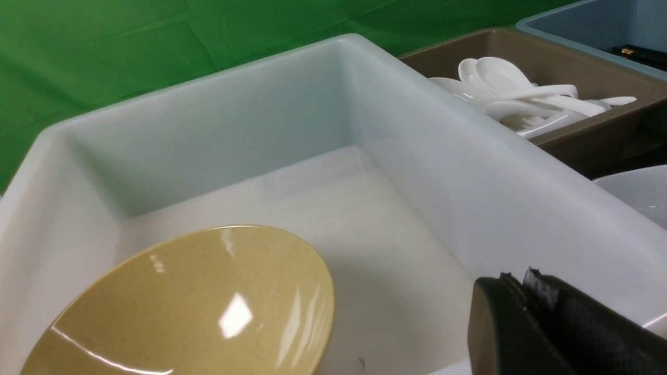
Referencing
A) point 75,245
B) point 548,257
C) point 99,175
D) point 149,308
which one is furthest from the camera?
point 99,175

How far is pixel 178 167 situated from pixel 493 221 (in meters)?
0.407

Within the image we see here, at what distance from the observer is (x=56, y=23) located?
534 millimetres

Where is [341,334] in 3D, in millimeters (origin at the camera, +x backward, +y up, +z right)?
(-397, -119, 5)

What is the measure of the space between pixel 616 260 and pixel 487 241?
0.130 meters

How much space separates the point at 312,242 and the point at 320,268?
0.162 metres

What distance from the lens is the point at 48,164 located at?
48.3 cm

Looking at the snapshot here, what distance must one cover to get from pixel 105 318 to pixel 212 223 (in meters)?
0.216

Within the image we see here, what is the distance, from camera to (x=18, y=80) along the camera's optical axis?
552 mm

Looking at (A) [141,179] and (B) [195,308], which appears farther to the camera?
(A) [141,179]

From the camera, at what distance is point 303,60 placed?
0.575 m

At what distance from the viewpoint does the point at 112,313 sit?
0.380m

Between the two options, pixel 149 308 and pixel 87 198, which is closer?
pixel 149 308

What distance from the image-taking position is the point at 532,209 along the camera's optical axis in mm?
302

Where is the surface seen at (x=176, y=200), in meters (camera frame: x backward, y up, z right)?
(-0.628, -0.010, -0.210)

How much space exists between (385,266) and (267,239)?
12.3 cm

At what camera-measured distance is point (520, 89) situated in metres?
0.514

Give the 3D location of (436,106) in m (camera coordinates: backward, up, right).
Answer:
(-0.397, 0.074, 0.086)

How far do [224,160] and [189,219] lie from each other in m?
0.088

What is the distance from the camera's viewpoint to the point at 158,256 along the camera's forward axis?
1.348 ft

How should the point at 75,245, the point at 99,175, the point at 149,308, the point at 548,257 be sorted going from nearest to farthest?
1. the point at 548,257
2. the point at 149,308
3. the point at 75,245
4. the point at 99,175

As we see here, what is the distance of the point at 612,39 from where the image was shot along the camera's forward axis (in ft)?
2.313

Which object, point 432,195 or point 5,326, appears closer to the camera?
point 5,326
